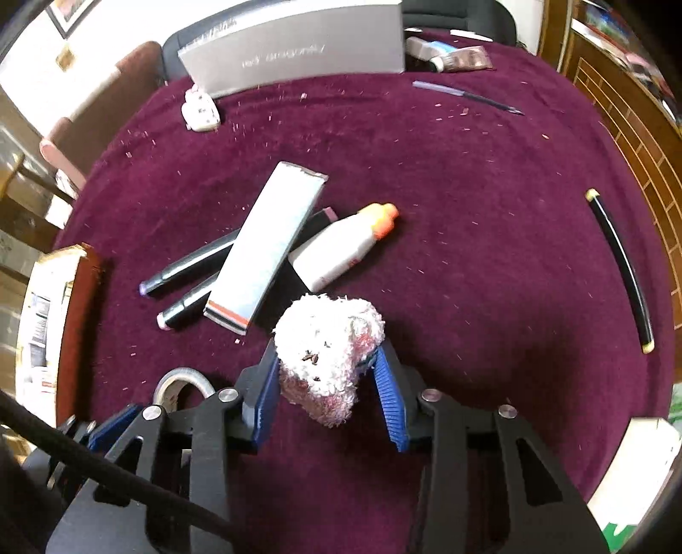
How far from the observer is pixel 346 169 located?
190mm

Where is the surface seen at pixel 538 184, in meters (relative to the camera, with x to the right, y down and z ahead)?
(0.171, -0.078, 0.153)

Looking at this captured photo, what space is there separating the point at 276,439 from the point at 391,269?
12.3cm

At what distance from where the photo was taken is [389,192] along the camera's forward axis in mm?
175

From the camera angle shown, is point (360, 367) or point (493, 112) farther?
point (493, 112)

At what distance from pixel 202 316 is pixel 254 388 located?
0.110m

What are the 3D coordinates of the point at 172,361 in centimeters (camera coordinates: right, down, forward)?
(-11.5, 6.0, 16.3)

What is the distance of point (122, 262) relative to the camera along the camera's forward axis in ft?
0.699

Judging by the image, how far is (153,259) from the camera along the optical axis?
202mm

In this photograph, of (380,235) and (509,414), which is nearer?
(509,414)

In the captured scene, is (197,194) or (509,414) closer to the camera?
(509,414)

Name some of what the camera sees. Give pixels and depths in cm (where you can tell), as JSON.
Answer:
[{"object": "white-green box", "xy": [631, 465]}, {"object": "pen", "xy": [469, 95], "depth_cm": 20.0}, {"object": "orange cap", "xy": [379, 219], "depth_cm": 14.8}, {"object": "fluffy white-pink plush toy", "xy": [326, 354], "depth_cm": 9.9}, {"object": "black stick", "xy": [622, 269]}]

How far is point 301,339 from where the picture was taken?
0.102 m

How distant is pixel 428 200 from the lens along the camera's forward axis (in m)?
0.167

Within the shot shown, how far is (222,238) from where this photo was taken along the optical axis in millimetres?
173

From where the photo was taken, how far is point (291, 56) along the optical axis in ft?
0.742

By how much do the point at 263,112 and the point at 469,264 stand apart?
10.29 inches

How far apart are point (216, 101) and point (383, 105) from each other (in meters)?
0.242
